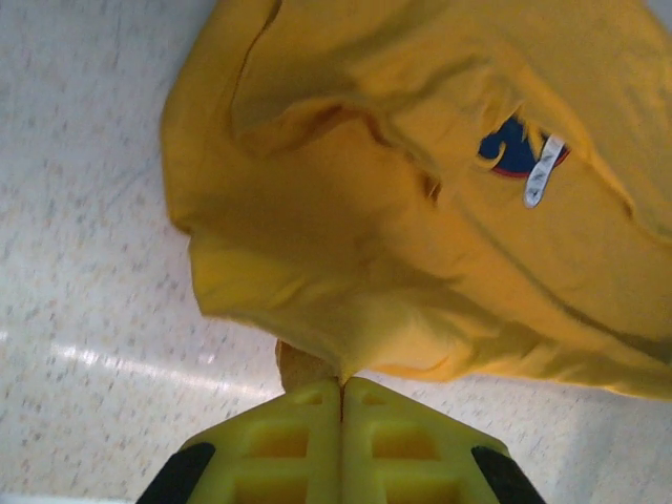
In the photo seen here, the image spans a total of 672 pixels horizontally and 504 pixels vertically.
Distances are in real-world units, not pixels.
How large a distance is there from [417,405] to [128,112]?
0.677 feet

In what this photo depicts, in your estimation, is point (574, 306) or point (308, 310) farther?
point (574, 306)

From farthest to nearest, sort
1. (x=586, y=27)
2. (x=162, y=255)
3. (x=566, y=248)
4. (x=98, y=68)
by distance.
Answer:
(x=566, y=248) → (x=586, y=27) → (x=162, y=255) → (x=98, y=68)

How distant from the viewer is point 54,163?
201 millimetres

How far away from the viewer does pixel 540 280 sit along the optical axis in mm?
354

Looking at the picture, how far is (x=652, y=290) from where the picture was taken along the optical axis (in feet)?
1.411

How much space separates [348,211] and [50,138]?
166mm

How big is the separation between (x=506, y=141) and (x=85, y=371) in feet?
1.054

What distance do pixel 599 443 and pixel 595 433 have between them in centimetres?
2.0

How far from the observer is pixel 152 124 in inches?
8.44

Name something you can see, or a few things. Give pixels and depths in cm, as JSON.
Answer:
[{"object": "mustard-yellow t-shirt", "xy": [347, 232], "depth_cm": 26.9}, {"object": "white label", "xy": [541, 173], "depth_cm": 33.3}]

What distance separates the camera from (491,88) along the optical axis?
28.2 centimetres

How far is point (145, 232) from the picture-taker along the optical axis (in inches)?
8.84

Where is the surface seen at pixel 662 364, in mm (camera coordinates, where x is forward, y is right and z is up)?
(427, 345, -120)

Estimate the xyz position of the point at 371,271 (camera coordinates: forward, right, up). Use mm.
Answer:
(277, 24, -14)

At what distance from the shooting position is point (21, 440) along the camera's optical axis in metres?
0.222

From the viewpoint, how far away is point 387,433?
0.231 feet

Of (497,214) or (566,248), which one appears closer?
(497,214)
